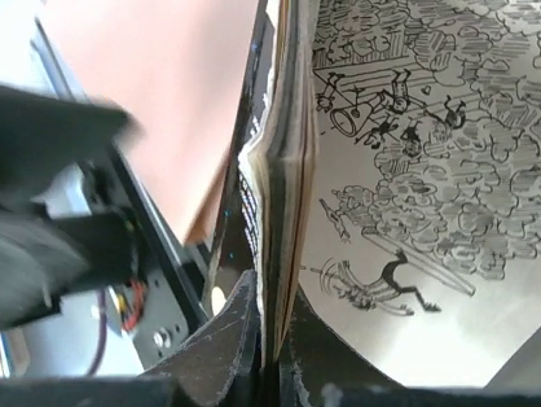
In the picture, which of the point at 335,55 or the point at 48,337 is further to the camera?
the point at 48,337

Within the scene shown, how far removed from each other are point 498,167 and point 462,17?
51 millimetres

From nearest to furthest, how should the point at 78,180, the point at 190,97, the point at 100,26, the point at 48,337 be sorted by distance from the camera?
the point at 190,97
the point at 100,26
the point at 78,180
the point at 48,337

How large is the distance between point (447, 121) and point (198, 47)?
7.50 inches

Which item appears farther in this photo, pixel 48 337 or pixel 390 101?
pixel 48 337

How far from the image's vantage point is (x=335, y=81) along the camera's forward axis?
17.1 cm

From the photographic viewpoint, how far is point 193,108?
322 millimetres

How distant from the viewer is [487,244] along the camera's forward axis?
170 mm

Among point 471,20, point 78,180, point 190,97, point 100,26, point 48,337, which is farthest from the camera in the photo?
point 48,337

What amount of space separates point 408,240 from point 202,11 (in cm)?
21.0

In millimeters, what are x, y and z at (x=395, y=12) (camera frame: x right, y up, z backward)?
(42, 64, -168)

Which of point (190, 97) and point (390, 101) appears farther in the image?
point (190, 97)

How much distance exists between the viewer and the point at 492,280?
0.561 ft

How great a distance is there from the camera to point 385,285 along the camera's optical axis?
0.565 ft

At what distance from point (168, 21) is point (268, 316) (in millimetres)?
291

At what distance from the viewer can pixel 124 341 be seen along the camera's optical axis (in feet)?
1.515

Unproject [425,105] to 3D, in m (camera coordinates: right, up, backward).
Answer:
(0.053, 0.033, -0.172)

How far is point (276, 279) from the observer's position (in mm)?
93

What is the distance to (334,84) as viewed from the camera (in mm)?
171

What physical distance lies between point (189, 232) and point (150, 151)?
72 mm

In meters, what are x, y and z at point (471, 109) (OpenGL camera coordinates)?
(0.068, 0.032, -0.170)

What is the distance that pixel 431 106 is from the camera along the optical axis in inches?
6.76

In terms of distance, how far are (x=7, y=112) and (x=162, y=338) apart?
233mm
